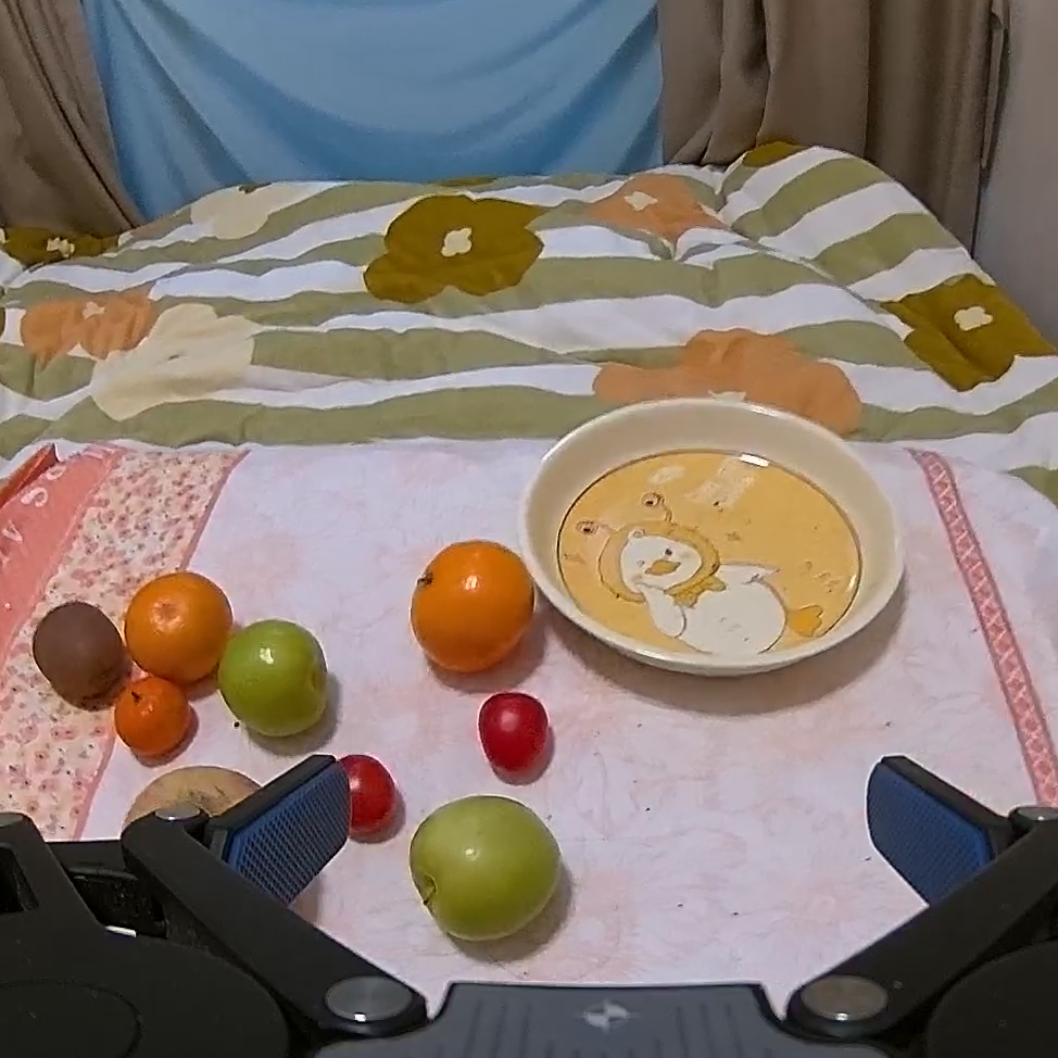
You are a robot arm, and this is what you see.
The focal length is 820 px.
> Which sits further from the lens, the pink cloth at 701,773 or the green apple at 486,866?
The pink cloth.
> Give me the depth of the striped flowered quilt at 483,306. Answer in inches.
37.8in.
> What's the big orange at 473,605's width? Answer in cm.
6.0cm.
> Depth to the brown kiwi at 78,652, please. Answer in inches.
14.1in.
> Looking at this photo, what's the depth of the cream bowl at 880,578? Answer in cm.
38.9cm.
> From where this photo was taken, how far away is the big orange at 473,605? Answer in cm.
35.5cm.
